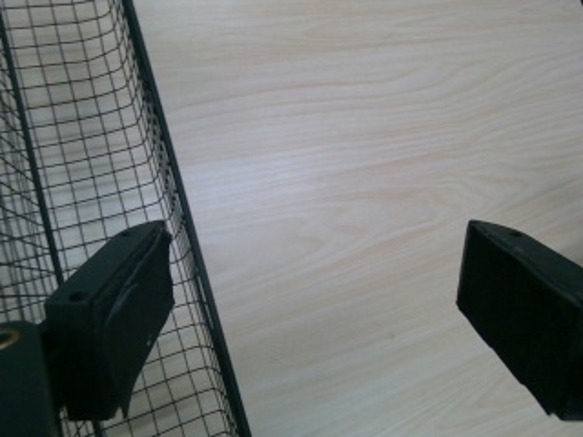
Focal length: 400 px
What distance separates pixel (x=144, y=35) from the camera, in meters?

0.293 meters.

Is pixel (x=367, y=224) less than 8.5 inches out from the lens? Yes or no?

No.

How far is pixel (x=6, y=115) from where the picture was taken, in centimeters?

25.0 centimeters.

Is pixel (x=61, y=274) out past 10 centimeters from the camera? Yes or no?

Yes.

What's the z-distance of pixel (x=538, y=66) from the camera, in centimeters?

44.9 centimeters.

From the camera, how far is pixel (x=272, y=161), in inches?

12.3 inches.

